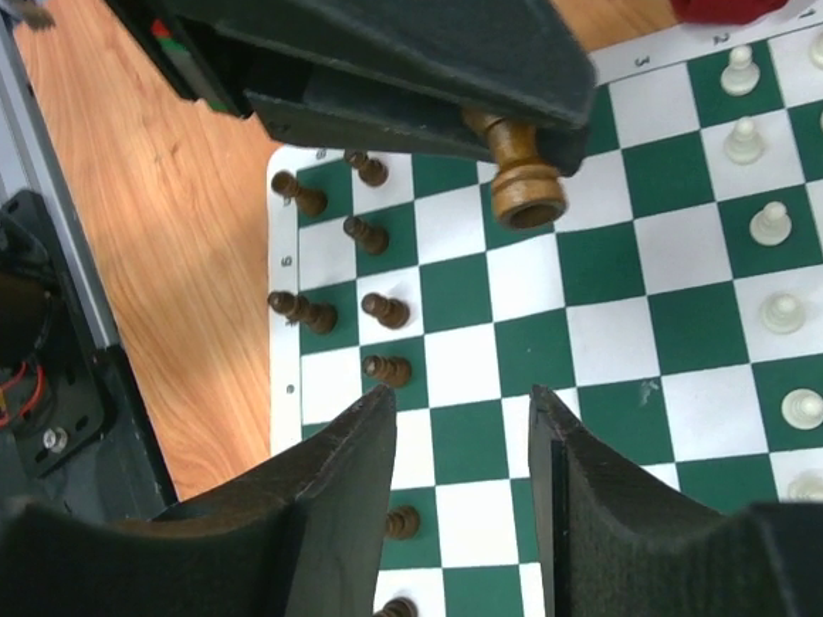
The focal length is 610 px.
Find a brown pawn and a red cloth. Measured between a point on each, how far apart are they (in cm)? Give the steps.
Brown pawn: at (527, 189), depth ≈ 11.3 cm
Red cloth: at (727, 12), depth ≈ 27.6 cm
Gap across the image ≈ 15.5 cm
Depth gap = 27.6 − 11.3 = 16.3 cm
Total distance = √(gap across the image² + depth gap²) = √(15.5² + 16.3²) = 22.5 cm
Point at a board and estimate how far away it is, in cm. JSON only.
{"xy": [598, 307], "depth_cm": 28.1}
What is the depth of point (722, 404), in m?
0.255
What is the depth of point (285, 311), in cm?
29.8
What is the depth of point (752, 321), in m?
0.258
